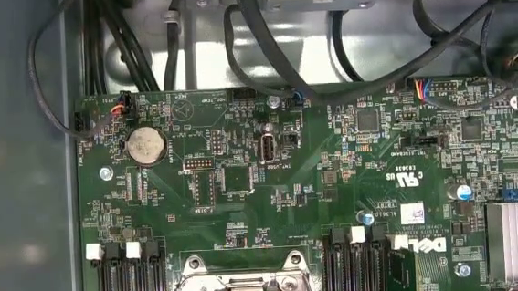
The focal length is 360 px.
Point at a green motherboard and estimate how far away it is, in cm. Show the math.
Location: (222, 183)
Edge pixels: (81, 229), (488, 235)
Size in pixels = √((488 − 81)² + (235 − 229)²) = 407 px
Actual size ≈ 23.0 cm
Distance from the camera = focal length × actual size ÷ size in pixels = 360 × 23.0 ÷ 407 = 20.3 cm
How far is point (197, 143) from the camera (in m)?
0.203
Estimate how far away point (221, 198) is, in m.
0.203
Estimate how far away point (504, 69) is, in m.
0.198
